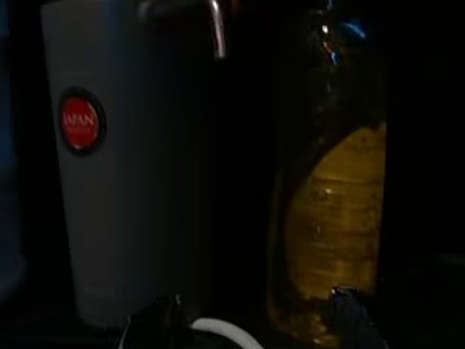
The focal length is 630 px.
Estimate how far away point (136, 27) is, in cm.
40.0
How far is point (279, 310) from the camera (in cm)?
47.7
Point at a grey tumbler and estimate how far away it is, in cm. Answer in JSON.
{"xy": [129, 57], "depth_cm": 40.6}
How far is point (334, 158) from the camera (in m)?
0.432
